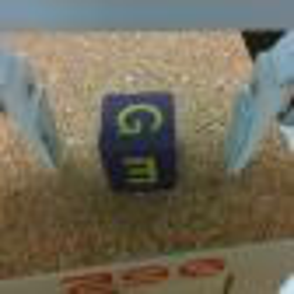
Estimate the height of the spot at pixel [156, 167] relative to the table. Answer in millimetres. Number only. 22
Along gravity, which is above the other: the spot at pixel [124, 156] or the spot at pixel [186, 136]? spot at pixel [124, 156]
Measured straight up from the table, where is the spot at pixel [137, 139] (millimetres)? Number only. 35
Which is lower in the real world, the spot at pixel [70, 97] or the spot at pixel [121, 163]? spot at pixel [70, 97]
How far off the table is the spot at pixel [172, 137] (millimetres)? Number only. 36
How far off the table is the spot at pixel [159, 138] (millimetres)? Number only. 36
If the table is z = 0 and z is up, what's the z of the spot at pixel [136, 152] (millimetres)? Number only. 33
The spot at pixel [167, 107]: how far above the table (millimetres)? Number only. 36
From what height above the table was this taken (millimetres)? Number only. 163
